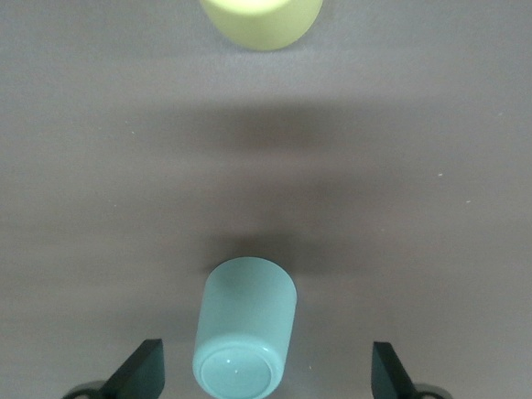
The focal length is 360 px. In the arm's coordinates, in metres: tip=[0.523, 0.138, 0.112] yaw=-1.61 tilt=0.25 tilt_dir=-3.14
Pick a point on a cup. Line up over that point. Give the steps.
Cup: at (245, 334)
Going straight down, the gripper lands at: (277, 244)
Gap right in the image ~ -0.018 m
Gap up in the image ~ -0.025 m
Image right, in the arm's axes = (cos(yaw), sin(yaw)) = (cos(-1.61), sin(-1.61)) = (-0.039, -0.999)
Image up, in the arm's axes = (-sin(yaw), cos(yaw)) = (0.999, -0.039)
Move = gap right * image right + gap up * image up = -0.018 * (-0.039, -0.999) + (-0.025) * (0.999, -0.039) = (-0.024, 0.019) m
Goal = tip + move = (0.523, 0.138) + (-0.024, 0.019) = (0.499, 0.157) m
Length of the move = sqrt((-0.024)**2 + 0.019**2) = 0.031 m
Lined up to begin with (within 0.02 m)? 0.031 >= 0.02, so no
